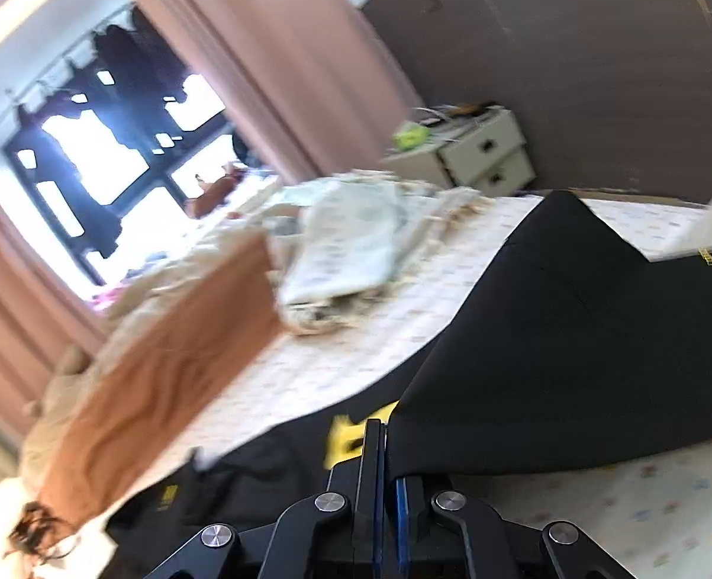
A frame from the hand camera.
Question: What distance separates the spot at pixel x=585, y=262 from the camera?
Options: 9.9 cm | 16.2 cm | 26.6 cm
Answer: 16.2 cm

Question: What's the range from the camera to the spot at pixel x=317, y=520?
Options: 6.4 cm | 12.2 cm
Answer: 6.4 cm

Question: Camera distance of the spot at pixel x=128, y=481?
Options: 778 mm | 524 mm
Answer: 524 mm

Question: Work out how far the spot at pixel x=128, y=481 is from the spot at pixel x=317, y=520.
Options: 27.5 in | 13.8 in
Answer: 27.5 in

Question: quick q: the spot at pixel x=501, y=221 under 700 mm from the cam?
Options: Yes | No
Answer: Yes

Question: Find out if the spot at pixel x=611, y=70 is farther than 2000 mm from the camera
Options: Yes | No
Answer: No

